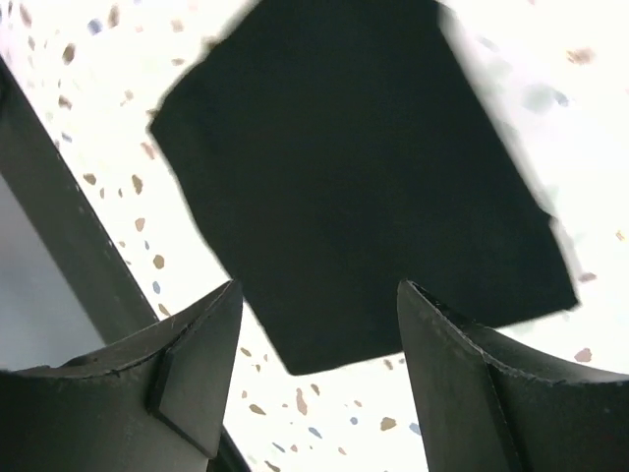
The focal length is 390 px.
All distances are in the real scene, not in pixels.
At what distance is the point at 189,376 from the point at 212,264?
10.51 inches

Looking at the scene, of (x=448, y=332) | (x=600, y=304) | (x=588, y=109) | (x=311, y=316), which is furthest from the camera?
(x=311, y=316)

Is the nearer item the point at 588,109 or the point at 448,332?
the point at 448,332

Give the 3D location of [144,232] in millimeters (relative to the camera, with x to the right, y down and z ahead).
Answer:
(-173, -9, 376)

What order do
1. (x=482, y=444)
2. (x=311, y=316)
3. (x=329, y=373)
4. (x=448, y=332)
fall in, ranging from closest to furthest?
(x=482, y=444)
(x=448, y=332)
(x=311, y=316)
(x=329, y=373)

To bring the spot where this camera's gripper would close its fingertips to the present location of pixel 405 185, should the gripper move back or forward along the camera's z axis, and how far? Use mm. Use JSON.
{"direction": "forward", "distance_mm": 85}

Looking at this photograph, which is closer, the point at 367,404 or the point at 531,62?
the point at 531,62

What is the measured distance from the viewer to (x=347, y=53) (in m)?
0.23

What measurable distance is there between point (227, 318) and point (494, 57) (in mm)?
191

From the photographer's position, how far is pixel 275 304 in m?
0.31

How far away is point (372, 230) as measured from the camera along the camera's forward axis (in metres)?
0.25

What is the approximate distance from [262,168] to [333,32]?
99 mm

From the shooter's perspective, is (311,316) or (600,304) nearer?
(600,304)

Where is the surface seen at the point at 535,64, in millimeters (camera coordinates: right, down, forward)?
(110, -92, 198)

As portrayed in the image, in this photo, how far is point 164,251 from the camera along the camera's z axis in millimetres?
371

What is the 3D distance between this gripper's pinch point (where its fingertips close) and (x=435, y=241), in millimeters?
113

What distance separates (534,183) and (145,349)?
213 mm

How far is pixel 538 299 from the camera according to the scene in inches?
8.52

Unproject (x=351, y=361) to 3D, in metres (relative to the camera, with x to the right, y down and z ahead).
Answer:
(0.022, 0.090, 0.292)

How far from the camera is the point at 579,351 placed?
234 mm

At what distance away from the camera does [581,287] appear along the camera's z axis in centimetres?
22.2

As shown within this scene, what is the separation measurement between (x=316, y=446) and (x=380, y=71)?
33.0 cm

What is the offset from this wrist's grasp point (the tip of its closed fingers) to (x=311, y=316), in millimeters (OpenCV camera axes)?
(-7, 39, 146)

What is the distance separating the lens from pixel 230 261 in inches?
12.57

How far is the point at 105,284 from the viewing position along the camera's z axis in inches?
16.83

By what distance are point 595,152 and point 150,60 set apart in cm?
31.4

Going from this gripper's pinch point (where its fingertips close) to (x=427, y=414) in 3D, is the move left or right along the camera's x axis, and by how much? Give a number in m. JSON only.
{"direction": "right", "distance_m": 0.031}
